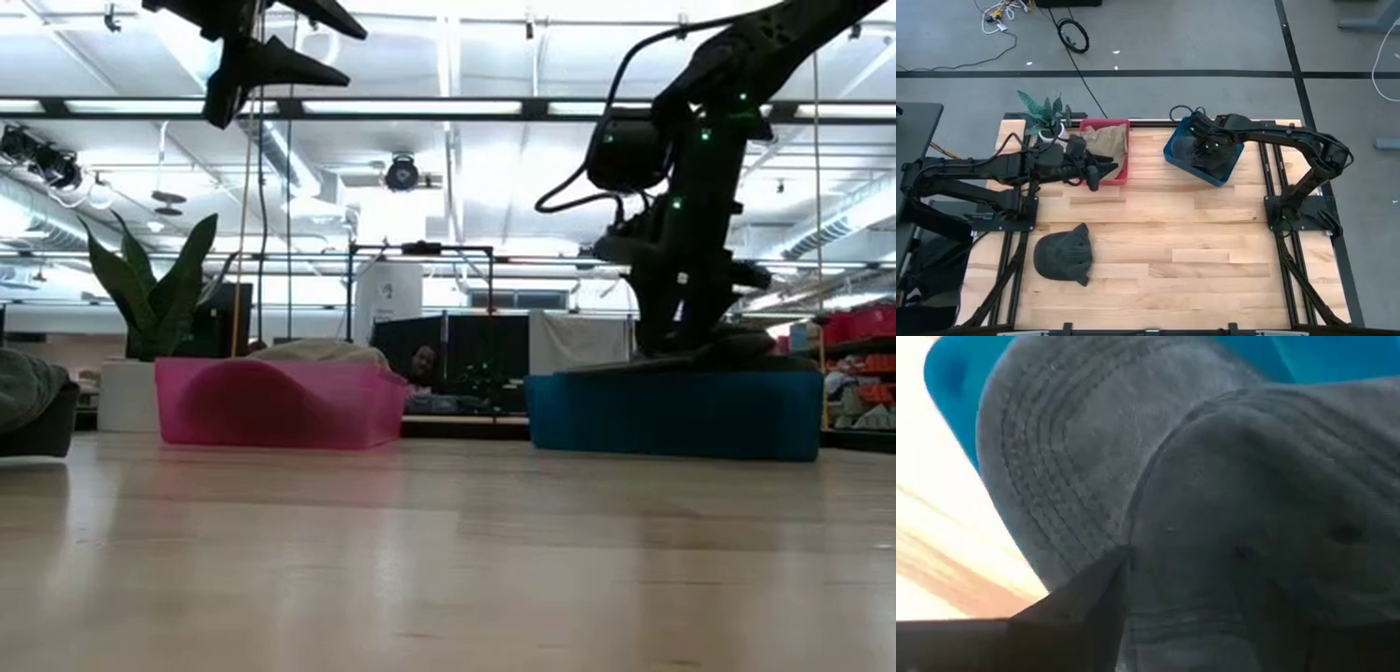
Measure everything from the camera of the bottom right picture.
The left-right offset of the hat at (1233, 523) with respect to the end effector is 2 centimetres right.
